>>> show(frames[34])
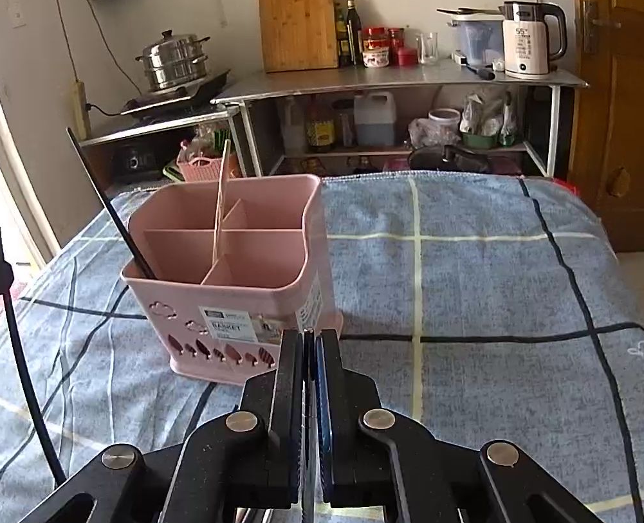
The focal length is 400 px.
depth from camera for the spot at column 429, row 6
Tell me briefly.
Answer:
About 1.26 m.
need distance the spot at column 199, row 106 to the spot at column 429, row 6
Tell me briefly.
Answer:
Best guess: 0.96 m.
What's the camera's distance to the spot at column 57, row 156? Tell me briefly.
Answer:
Depth: 1.24 m.
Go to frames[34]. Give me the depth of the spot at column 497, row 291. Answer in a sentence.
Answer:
It's roughly 0.35 m from the lens.
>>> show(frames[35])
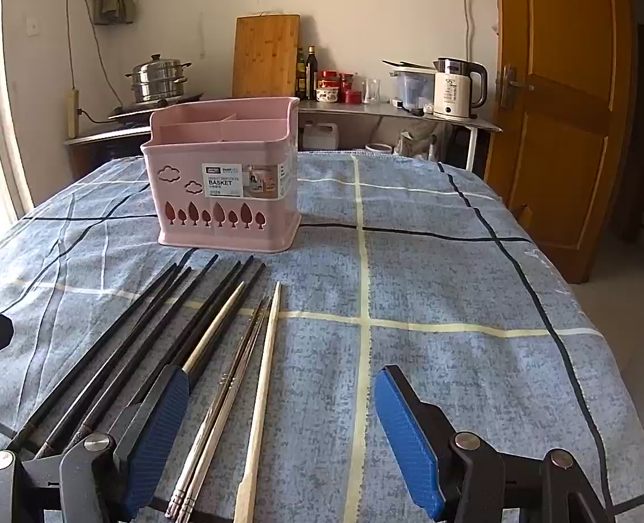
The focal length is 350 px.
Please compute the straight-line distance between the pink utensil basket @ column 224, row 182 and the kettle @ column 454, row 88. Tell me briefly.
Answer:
Looks like 1.14 m.
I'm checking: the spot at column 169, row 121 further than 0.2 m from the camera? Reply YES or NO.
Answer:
YES
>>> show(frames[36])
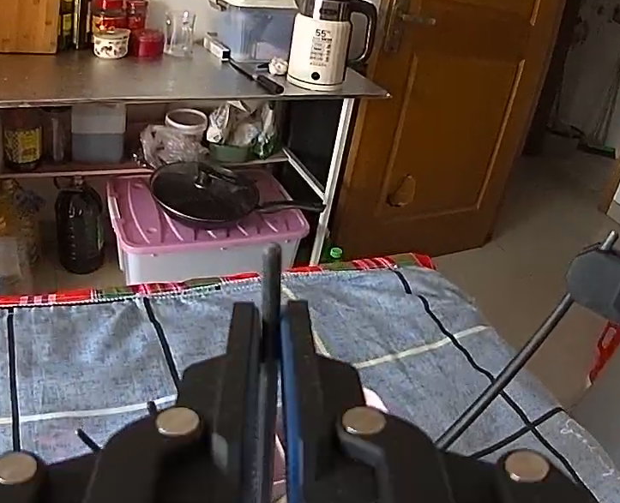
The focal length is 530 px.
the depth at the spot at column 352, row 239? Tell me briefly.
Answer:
1.80 m, roughly.
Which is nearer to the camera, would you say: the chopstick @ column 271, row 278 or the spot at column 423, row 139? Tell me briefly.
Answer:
The chopstick @ column 271, row 278, I think.
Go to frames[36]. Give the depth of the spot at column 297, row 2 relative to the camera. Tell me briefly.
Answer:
About 1.21 m from the camera.
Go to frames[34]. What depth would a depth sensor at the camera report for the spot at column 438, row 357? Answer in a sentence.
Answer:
It's about 0.31 m away.
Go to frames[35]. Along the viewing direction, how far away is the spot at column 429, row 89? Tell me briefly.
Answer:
Depth: 1.31 m.
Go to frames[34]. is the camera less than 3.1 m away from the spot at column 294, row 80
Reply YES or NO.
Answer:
YES
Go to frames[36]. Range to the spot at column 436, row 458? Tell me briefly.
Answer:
0.08 m, roughly.
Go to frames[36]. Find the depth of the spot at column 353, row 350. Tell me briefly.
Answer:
0.59 m from the camera.
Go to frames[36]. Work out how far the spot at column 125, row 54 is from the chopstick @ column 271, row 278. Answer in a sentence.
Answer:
It's about 1.36 m.
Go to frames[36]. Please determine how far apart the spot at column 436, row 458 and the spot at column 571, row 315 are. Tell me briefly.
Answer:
Estimated: 2.15 m.
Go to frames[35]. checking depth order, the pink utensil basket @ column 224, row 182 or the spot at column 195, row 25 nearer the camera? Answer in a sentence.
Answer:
The pink utensil basket @ column 224, row 182 is nearer.
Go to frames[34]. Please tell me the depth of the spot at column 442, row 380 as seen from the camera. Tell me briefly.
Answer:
0.29 m from the camera.
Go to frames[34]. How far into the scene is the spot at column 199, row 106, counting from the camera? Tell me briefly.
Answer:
Looks like 1.28 m.
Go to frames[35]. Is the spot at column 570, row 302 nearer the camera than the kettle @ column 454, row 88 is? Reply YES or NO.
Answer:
YES
